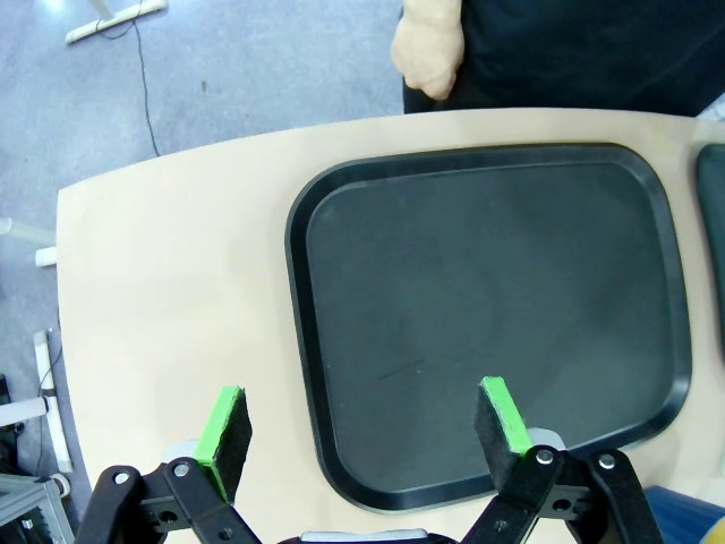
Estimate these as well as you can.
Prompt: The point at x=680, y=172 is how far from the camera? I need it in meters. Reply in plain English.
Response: The camera sees the point at x=680, y=172 at a depth of 0.322 m.

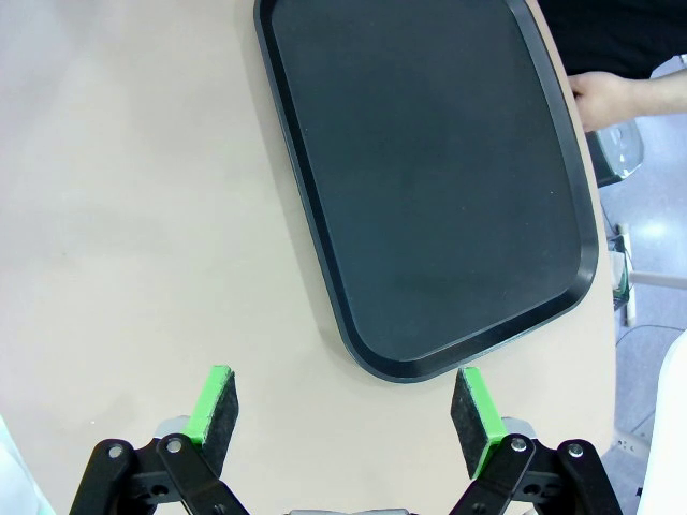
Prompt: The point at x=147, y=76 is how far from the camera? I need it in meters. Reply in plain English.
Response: The camera sees the point at x=147, y=76 at a depth of 0.233 m.

